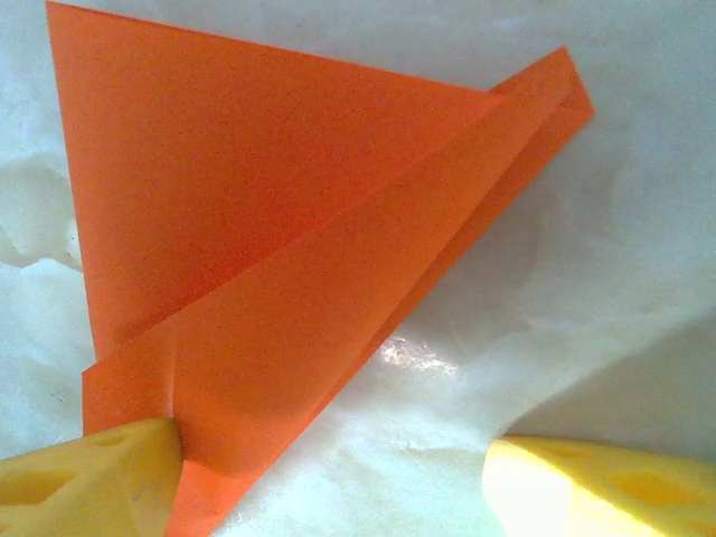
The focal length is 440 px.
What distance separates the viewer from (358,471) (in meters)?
0.10

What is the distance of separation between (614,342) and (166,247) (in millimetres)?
83

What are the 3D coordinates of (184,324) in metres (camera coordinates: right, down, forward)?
(-0.035, 0.010, 0.088)

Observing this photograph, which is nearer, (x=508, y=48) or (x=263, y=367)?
(x=508, y=48)

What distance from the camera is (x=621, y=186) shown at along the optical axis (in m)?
0.06

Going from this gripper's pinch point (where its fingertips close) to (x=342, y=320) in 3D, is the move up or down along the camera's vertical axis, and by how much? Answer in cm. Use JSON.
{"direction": "up", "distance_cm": 2.7}

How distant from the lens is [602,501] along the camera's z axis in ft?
0.23

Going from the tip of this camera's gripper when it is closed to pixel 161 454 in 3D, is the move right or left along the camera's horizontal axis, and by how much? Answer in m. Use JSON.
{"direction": "left", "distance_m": 0.039}

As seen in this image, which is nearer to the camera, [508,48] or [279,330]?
[508,48]

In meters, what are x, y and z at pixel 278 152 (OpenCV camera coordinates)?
(-0.013, -0.020, 0.074)

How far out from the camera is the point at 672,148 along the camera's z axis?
60 millimetres

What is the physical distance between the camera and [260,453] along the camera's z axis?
0.10 m

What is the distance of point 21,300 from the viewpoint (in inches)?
4.58

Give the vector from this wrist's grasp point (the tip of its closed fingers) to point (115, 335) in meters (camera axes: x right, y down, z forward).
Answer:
(-0.056, -0.021, 0.006)

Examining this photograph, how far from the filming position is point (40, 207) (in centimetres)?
10.2

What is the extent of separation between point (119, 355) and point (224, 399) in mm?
26

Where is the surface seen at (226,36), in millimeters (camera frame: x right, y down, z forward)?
(-22, -40, 74)

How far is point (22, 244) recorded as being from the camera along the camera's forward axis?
10.8cm

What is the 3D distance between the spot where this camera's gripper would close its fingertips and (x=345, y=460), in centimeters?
1.1

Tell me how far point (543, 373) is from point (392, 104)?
53 mm

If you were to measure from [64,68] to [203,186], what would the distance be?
0.123ft

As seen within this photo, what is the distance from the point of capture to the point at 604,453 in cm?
7.3

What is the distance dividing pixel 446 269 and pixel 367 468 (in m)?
0.05

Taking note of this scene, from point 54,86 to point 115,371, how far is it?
0.06 m
